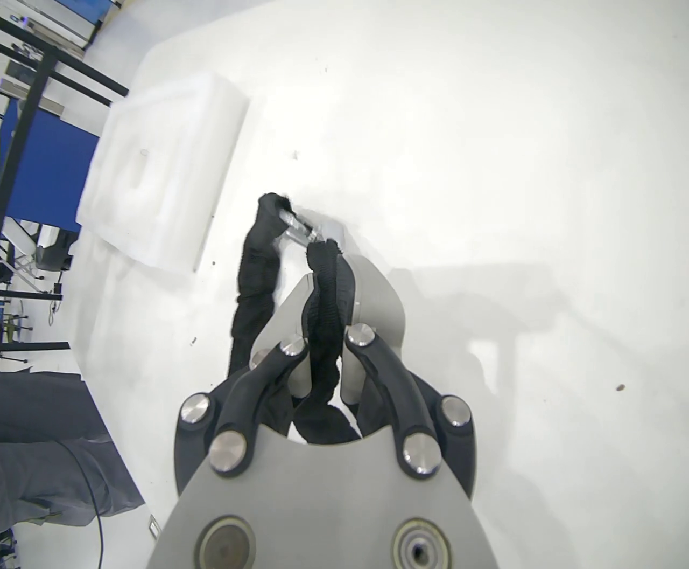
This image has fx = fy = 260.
Query: Is point (387, 157) more distant from the camera than 8 centimetres?
Options: Yes | No
Result: Yes
Query: What's the range from the camera to point (182, 345)?
Options: 7 centimetres | 54 centimetres | 14 centimetres | 27 centimetres
Result: 27 centimetres
Query: depth from camera for point (346, 13)
Options: 22 centimetres | 38 centimetres
Result: 22 centimetres
Query: So how far away from us is point (549, 289) in this picture?
Options: 8 centimetres | 12 centimetres
Result: 12 centimetres
Query: How far is point (541, 448) away from point (124, 22)?
Options: 820 centimetres | 428 centimetres | 117 centimetres | 224 centimetres
Result: 428 centimetres
Query: What's the depth of point (541, 448) in this frame?
Options: 12 centimetres | 6 centimetres
Result: 12 centimetres
Query: Out of point (124, 22) and point (366, 372), which one is the farther away?
Options: point (124, 22) | point (366, 372)
Result: point (124, 22)
